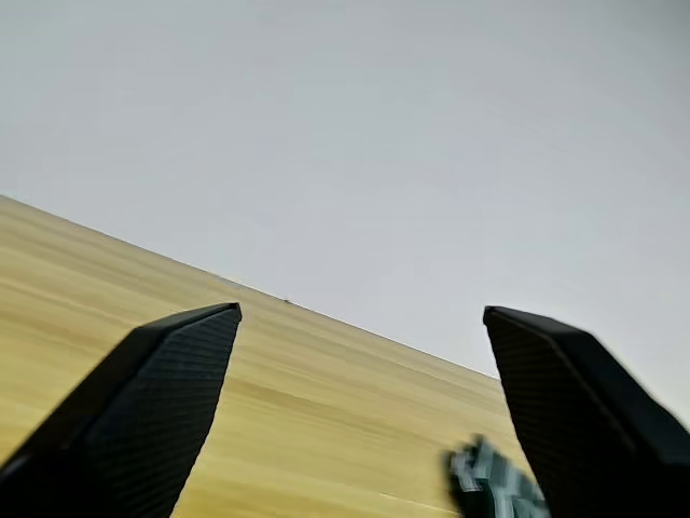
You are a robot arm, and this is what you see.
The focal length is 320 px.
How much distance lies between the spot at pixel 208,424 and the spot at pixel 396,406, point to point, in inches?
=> 16.8 inches.
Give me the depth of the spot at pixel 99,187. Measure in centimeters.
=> 63.4 centimeters.
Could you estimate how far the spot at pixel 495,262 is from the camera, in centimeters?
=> 74.7 centimeters.
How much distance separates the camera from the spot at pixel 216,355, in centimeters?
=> 8.8 centimeters.
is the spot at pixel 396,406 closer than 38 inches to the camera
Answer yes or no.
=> Yes.
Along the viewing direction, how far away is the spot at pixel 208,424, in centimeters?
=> 8.6 centimeters.
